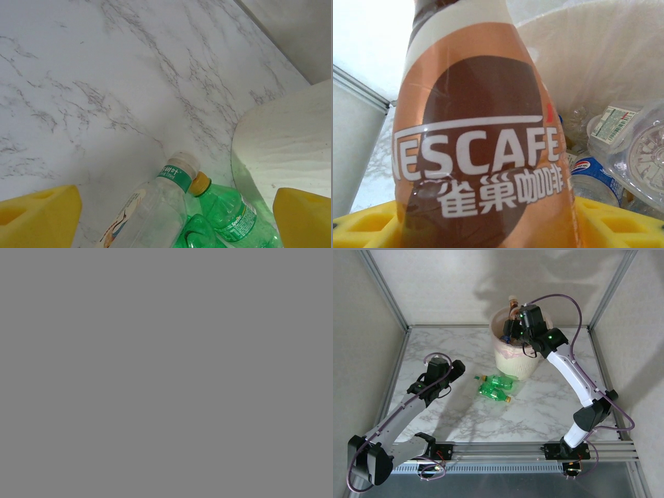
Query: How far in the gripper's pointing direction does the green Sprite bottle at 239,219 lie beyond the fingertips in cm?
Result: 11.1 cm.
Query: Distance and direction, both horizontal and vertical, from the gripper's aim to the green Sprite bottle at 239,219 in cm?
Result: Right: 7.8 cm, then down: 15.6 cm.
